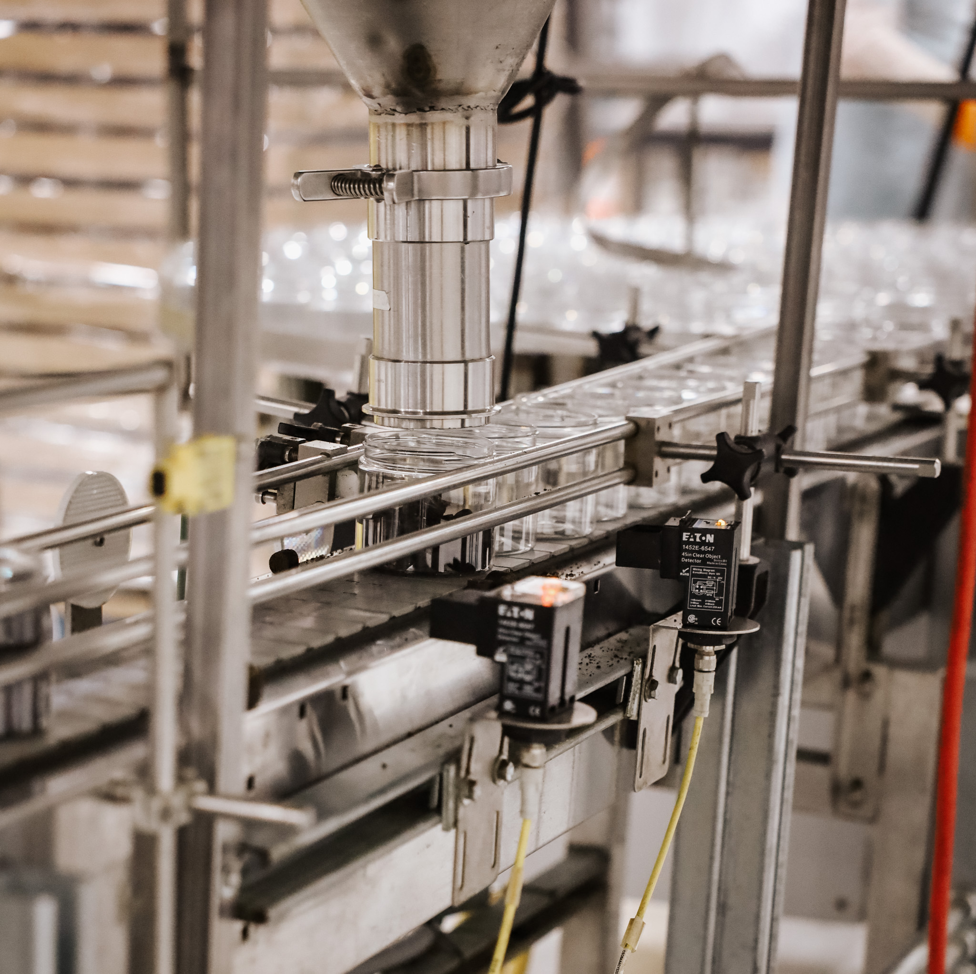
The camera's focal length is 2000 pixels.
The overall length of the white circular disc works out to 0.082 metres.
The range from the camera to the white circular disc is 1.198 metres.
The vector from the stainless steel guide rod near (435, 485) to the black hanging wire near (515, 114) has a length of 0.556 metres.
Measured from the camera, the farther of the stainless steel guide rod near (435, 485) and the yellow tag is the stainless steel guide rod.
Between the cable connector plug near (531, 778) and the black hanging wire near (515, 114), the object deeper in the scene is the black hanging wire.
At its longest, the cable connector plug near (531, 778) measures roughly 0.042 metres.
